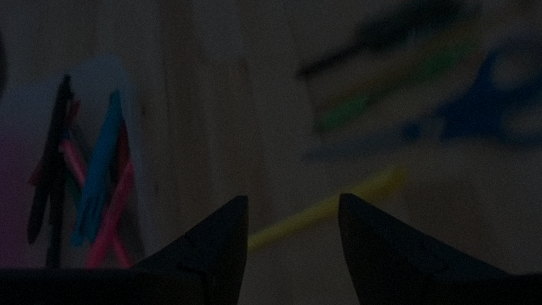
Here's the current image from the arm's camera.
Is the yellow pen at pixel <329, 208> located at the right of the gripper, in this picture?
Yes

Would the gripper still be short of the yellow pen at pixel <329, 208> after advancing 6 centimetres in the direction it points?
Yes

